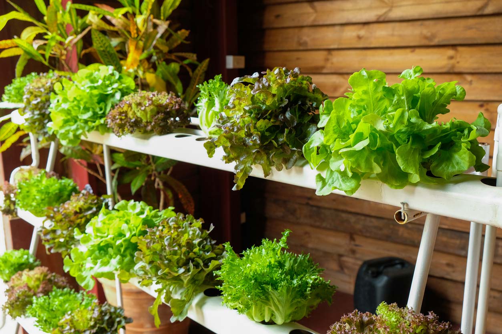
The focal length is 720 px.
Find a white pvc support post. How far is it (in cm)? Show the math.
Location: (424, 261)
Edge pixels: (413, 309), (434, 214)
Apparent size = sqrt((434 - 413)^2 + (309 - 214)^2) = 97 px
True size: about 15.1 cm
Depth = focal length * true size / apparent size = 720 * 15.1 / 97 = 112.1 cm
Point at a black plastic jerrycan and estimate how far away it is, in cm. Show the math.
Location: (382, 283)
Edge pixels: (354, 300), (413, 265)
Apparent size = sqrt((413 - 354)^2 + (300 - 265)^2) = 69 px
True size: about 27.2 cm
Depth = focal length * true size / apparent size = 720 * 27.2 / 69 = 283.8 cm
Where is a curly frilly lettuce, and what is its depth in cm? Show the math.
Location: (393, 134)
Edge pixels: (304, 144), (490, 125)
Apparent size = sqrt((490 - 304)^2 + (144 - 125)^2) = 187 px
True size: about 27.1 cm
Depth = focal length * true size / apparent size = 720 * 27.1 / 187 = 104.3 cm
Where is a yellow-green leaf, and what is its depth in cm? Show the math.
Location: (195, 81)
Edge pixels: (187, 102), (207, 58)
Apparent size = sqrt((207 - 187)^2 + (102 - 58)^2) = 48 px
True size: about 17.1 cm
Depth = focal length * true size / apparent size = 720 * 17.1 / 48 = 256.5 cm
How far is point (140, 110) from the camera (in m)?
1.541
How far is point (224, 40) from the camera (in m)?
3.039
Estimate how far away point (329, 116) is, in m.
1.074
